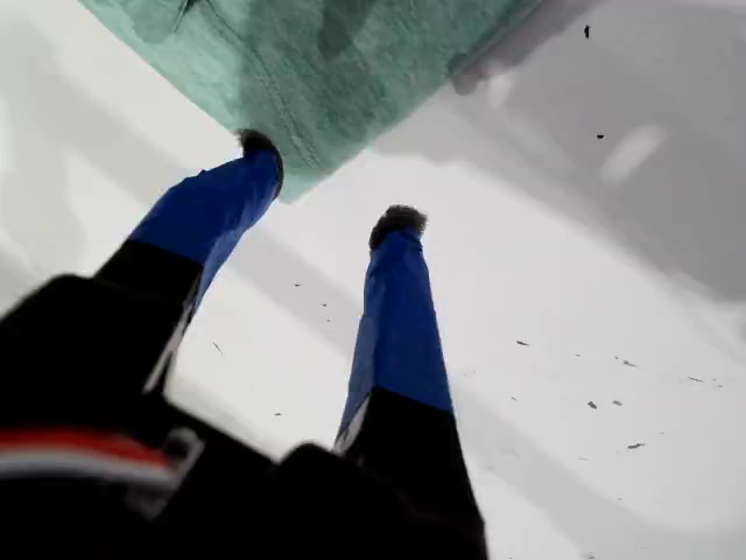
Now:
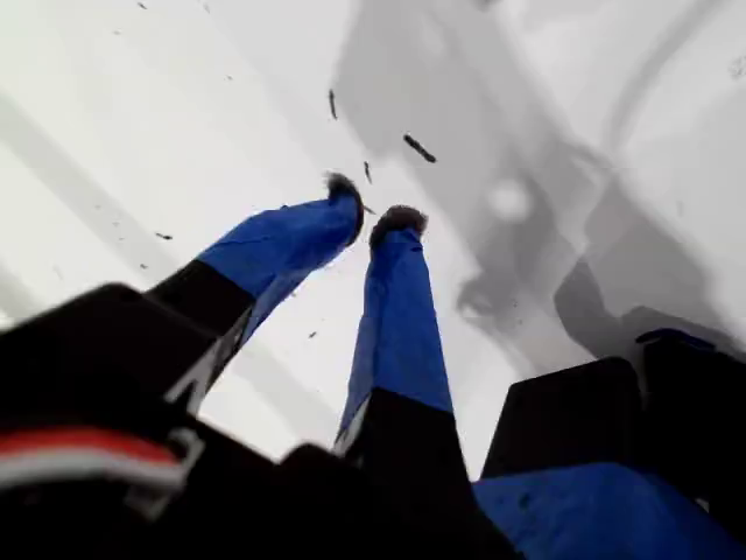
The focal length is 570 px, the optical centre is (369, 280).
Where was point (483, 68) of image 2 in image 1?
out of view
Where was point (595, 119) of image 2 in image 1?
out of view
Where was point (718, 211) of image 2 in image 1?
out of view
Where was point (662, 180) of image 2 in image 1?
out of view
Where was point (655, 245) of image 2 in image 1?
out of view
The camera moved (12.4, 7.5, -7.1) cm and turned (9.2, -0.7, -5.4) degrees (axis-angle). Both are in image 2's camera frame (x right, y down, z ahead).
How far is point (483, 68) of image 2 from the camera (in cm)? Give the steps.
In image 1: out of view, so can't triangulate
Estimated depth ≈ 18.4 cm
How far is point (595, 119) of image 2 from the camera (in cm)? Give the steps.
In image 1: out of view, so can't triangulate
Estimated depth ≈ 18.1 cm
